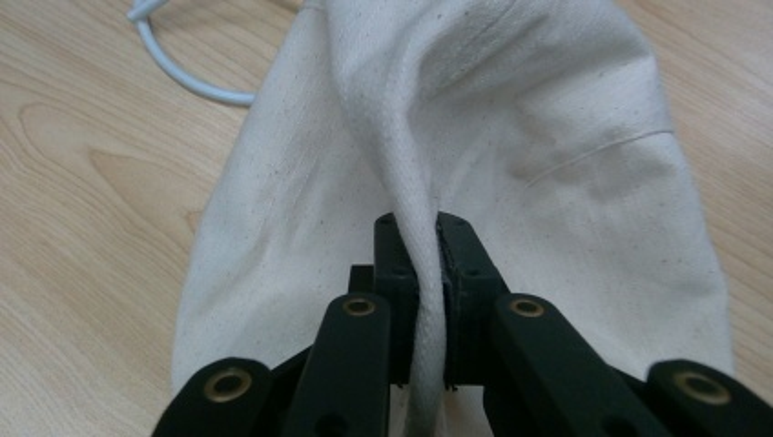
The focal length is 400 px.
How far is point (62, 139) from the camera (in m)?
0.180
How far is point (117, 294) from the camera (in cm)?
16.2
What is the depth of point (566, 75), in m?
0.115
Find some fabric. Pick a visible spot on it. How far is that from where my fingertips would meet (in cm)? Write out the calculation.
Where the fingertips would meet: at (417, 241), depth ≈ 11.2 cm
Fabric: at (473, 110), depth ≈ 12.5 cm
Ahead = object depth - fingertip depth = 12.5 - 11.2 = 1.3 cm
Right of the fingertips ≈ 1.9 cm
Down from the fingertips ≈ -4.1 cm
Distance = sqrt(ahead^2 + right^2 + down^2) = sqrt(1.3^2 + 1.9^2 + (-4.1)^2) = 4.7 cm
